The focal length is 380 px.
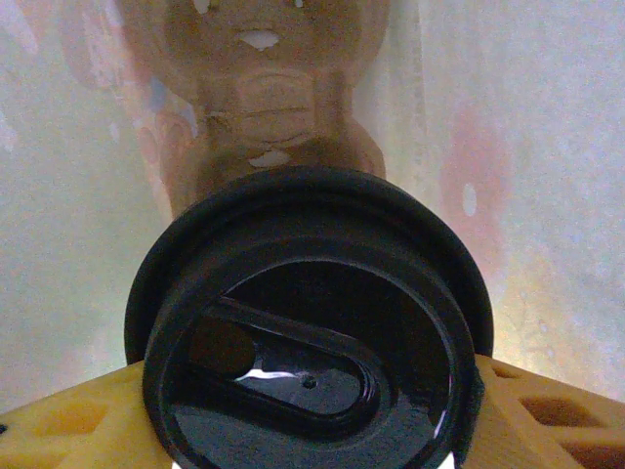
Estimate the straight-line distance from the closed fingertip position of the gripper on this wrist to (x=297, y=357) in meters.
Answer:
0.017

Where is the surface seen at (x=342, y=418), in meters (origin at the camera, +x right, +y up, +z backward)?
(0.007, -0.040, -0.083)

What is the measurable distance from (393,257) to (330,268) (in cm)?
1.2

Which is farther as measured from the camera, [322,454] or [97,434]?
[322,454]

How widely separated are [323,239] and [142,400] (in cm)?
4.9

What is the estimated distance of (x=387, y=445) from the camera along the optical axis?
0.083 metres

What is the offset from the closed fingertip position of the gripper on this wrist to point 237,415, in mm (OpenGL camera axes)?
(-16, -2, 14)

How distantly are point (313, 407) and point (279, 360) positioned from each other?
14mm

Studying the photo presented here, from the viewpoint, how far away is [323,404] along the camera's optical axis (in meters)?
0.083

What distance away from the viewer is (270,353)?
0.261 feet

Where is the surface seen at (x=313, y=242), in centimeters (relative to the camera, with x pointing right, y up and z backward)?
(0.1, -0.1, -7.0)

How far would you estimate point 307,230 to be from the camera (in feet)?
0.239

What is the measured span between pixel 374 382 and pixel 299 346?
0.018 m

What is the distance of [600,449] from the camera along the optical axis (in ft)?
0.189

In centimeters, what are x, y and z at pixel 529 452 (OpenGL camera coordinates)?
(3.5, -3.4, -6.0)

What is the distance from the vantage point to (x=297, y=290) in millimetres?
76

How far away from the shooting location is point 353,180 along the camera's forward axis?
8.3 cm

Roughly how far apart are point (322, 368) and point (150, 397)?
35mm

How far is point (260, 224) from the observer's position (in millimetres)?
79

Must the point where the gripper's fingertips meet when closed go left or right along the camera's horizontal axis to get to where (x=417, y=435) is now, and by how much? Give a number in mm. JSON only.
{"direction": "right", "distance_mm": 22}

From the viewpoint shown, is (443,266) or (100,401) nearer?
(100,401)

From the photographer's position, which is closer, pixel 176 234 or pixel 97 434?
pixel 97 434

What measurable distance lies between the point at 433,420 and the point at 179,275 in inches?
2.45

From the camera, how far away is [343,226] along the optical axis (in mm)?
77
